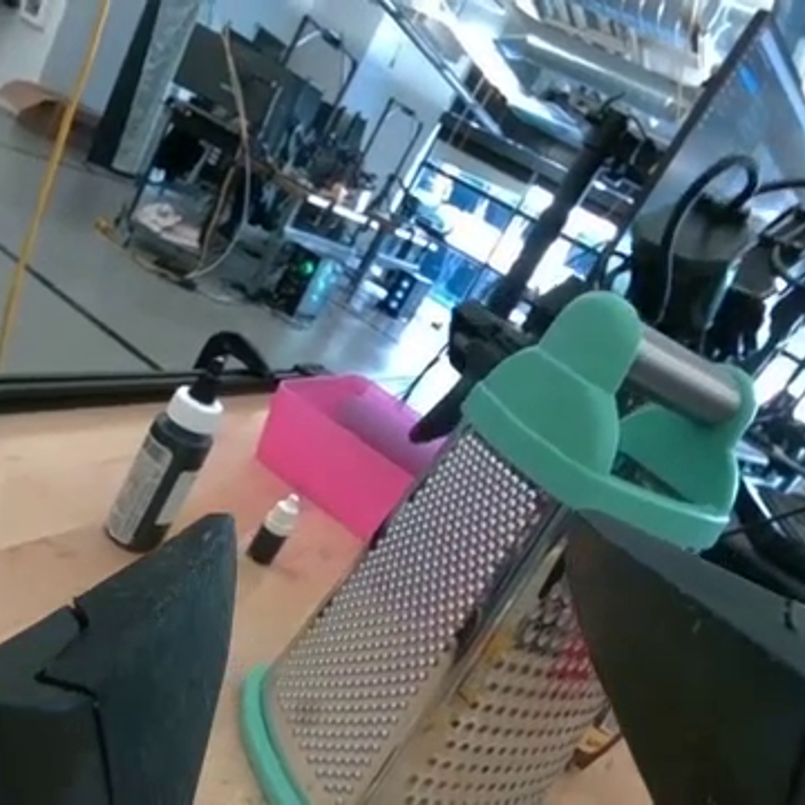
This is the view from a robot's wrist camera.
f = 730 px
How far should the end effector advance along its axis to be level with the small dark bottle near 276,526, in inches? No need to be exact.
12 inches
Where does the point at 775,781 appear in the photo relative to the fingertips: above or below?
Below
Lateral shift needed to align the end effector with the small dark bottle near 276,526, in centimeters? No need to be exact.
5 centimeters to the left
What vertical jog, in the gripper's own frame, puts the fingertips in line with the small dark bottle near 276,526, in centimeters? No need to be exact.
17 centimeters down
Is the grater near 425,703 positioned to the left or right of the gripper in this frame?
Right
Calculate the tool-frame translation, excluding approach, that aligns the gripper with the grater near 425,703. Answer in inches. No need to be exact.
1 inch to the right, then 6 inches down
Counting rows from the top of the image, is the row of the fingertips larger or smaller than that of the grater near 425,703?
Smaller
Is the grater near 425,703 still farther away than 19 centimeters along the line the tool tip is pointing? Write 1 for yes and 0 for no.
0
